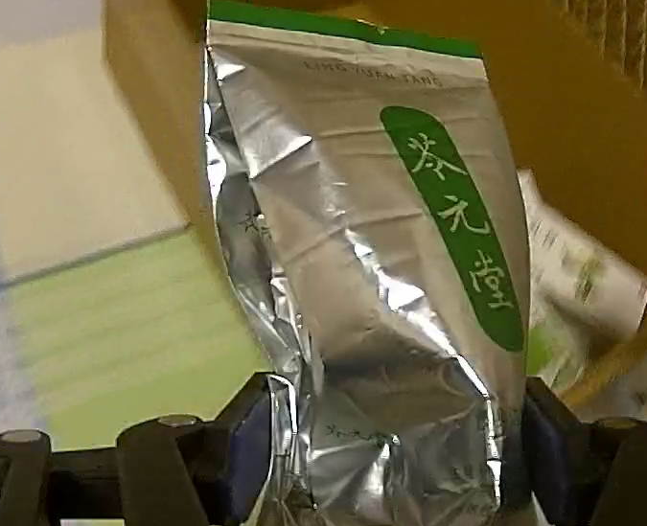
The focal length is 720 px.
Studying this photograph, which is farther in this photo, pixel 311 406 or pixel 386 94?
pixel 386 94

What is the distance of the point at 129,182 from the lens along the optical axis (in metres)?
0.41

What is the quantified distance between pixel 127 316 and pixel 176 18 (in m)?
0.16

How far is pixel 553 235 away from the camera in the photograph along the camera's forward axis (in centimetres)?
35.8

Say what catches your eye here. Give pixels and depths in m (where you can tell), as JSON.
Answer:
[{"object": "green label", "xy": [457, 221], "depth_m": 0.140}, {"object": "open brown cardboard box", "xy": [377, 11]}]

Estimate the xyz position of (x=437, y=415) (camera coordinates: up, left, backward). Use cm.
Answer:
(-2.7, -2.0, -12.4)

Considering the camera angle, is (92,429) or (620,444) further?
(92,429)

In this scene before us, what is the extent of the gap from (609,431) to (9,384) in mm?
314

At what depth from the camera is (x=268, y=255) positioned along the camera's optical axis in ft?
0.45

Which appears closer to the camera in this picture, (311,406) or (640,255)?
(311,406)

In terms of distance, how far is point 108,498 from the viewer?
0.310 ft

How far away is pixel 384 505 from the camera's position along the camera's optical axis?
125mm

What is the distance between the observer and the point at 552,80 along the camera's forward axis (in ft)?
1.33

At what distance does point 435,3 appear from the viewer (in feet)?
1.53

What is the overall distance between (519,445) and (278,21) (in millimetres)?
104

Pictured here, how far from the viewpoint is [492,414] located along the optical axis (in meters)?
0.12

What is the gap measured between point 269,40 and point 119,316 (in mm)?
251

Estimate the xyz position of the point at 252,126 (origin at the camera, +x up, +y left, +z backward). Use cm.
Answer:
(2.7, 1.5, -14.3)
